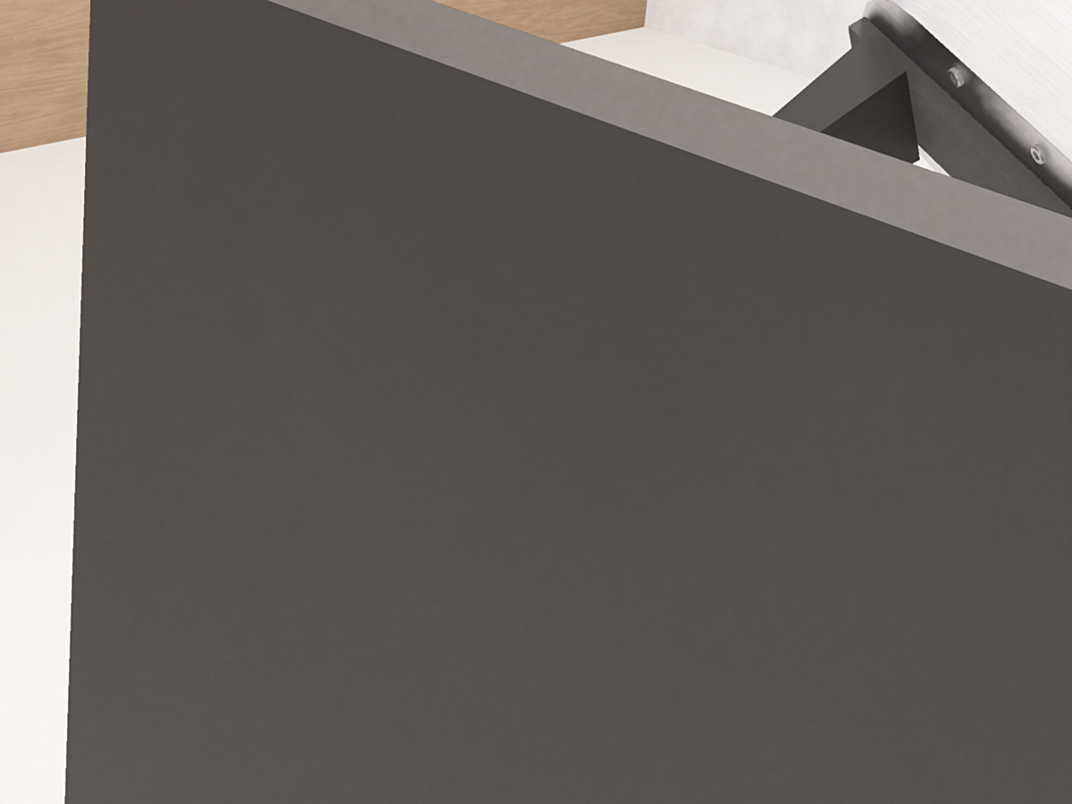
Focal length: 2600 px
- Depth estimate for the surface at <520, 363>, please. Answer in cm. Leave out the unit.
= 30.9
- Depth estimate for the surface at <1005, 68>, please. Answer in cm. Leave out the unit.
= 63.1
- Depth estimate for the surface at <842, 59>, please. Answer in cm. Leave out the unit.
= 66.4
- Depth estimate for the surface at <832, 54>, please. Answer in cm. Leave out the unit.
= 430.9
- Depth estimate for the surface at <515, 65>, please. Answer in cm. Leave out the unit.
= 31.0
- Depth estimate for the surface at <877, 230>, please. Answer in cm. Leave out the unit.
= 26.7
